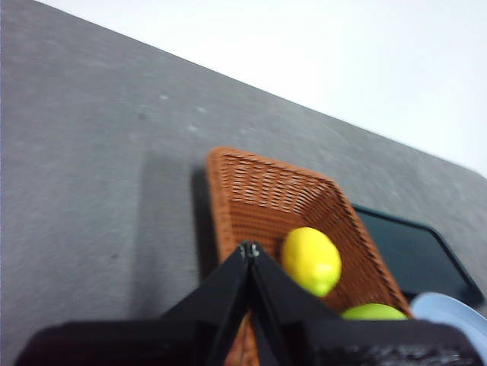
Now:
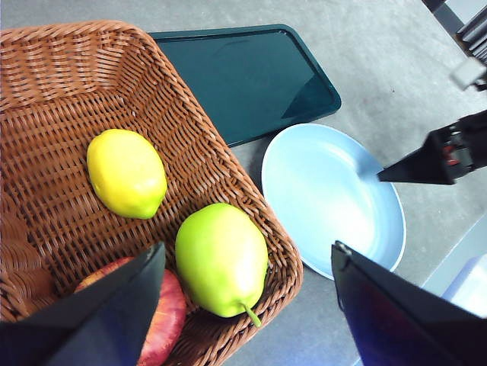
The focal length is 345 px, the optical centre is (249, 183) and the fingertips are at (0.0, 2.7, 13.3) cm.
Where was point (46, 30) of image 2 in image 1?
[284, 164]
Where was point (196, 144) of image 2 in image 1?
[362, 265]
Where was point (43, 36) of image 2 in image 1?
[281, 167]
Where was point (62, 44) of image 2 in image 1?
[286, 175]
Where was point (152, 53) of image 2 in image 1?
[341, 198]
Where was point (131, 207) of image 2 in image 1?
[312, 278]
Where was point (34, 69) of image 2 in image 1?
[265, 184]
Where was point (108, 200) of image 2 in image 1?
[297, 267]
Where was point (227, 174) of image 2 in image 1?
[387, 293]
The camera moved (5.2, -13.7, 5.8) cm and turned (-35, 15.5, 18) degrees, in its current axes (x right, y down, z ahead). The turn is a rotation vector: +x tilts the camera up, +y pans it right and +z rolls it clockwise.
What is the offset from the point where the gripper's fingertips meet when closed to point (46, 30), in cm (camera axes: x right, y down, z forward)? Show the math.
In image 1: (284, 164)
Lens distortion: small
Corrected for the turn = (284, 164) rotated by (35, -15.5, -18) degrees = (134, -84)
Shift in y = -84 − 30 = -114 px
Pixels from centre = -84 − 183 = -267 px
Depth = (focal length × move down − pixels from centre × move ahead) ÷ shift = (345 × (-13.7) − (-267) × 5.8) ÷ (-114) = (-4726.5 − (-1548.6)) ÷ (-114) = -3177.9 ÷ (-114) = 27.9 cm
Right of the camera = (x − centre x) × depth ÷ focal length = (46 − 249) × 27.9 ÷ 345 = -16.4 cm
Down from the camera = (y − centre y) × depth ÷ focal length = (30 − 183) × 27.9 ÷ 345 = -12.4 cm
From the fingertips = (right, down, depth) − fingertips = (-16.4, -12.4, 27.9) − (0.0, 2.7, 13.3) = (-16.4, -15.1, 14.6) cm
Would closing now pinch that exact spot? no
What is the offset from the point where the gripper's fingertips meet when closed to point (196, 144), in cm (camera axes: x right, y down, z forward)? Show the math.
In image 1: (362, 265)
Lens distortion: small
Corrected for the turn = (362, 265) rotated by (35, -15.5, -18) degrees = (253, 24)
Shift in y = 24 − 144 = -120 px
Pixels from centre = 24 − 183 = -159 px
Depth = (focal length × move down − pixels from centre × move ahead) ÷ shift = (345 × (-13.7) − (-159) × 5.8) ÷ (-120) = (-4726.5 − (-922.2)) ÷ (-120) = -3804.3 ÷ (-120) = 31.7 cm
Right of the camera = (x − centre x) × depth ÷ focal length = (196 − 249) × 31.7 ÷ 345 = -4.9 cm
Down from the camera = (y − centre y) × depth ÷ focal length = (144 − 183) × 31.7 ÷ 345 = -3.6 cm
From the fingertips = (right, down, depth) − fingertips = (-4.9, -3.6, 31.7) − (0.0, 2.7, 13.3) = (-4.9, -6.3, 18.4) cm
Would closing now pinch that exact spot? no
